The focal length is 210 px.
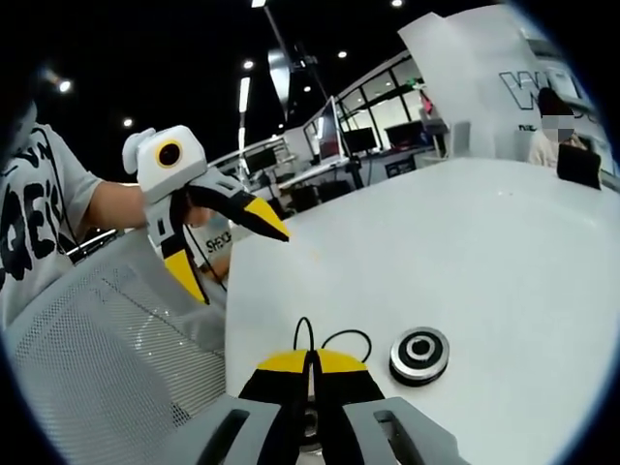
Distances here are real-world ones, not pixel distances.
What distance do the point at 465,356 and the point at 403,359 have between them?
53 mm

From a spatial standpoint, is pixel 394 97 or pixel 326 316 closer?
pixel 326 316

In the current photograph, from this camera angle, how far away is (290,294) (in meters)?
0.252

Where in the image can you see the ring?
(419, 355)

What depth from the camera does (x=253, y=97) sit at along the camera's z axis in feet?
8.744

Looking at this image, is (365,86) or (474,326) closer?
(474,326)

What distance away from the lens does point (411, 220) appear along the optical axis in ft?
1.091

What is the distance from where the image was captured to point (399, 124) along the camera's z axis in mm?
2652

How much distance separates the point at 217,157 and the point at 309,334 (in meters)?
5.048

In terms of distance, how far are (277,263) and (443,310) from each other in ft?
0.880

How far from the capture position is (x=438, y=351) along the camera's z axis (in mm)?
102

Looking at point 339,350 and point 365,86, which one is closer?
point 339,350

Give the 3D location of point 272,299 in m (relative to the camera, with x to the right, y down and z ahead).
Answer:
(-0.051, 0.069, 0.255)

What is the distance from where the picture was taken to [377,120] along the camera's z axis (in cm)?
304.8

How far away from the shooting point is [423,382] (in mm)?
95

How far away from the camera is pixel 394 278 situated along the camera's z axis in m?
0.214

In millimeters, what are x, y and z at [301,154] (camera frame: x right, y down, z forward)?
(-235, -2081, 4323)

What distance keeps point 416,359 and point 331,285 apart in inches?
5.89
